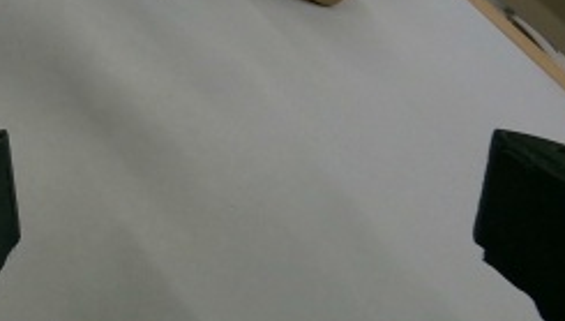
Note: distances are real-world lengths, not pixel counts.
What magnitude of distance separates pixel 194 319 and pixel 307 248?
0.052 meters

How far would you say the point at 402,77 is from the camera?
0.286 metres

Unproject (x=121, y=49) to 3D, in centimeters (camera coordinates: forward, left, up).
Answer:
(19.0, 6.4, 4.4)

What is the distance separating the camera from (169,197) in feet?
0.545

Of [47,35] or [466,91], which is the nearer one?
[47,35]

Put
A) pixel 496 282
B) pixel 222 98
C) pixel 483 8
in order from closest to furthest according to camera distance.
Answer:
pixel 222 98, pixel 496 282, pixel 483 8

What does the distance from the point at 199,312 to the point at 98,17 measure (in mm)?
122

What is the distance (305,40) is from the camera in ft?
0.848

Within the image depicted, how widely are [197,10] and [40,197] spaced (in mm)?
123

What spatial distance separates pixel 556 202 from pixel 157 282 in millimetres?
106

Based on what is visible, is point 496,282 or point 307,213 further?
point 496,282

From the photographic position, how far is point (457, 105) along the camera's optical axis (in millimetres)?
299

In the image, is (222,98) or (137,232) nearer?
(137,232)

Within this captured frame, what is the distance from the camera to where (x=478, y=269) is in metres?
0.228

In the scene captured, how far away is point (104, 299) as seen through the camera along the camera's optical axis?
0.137m

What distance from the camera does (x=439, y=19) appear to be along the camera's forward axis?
0.353m

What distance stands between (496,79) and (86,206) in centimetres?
28.4

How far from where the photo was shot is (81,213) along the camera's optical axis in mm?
146

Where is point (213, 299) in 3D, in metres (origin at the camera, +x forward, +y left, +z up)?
(0.155, 0.021, -0.042)

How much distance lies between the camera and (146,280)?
5.78 inches

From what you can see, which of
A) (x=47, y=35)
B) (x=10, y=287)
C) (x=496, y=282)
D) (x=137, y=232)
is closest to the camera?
(x=10, y=287)

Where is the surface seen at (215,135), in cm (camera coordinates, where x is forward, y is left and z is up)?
(19.2, 2.6, 1.0)

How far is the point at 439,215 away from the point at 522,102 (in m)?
0.147
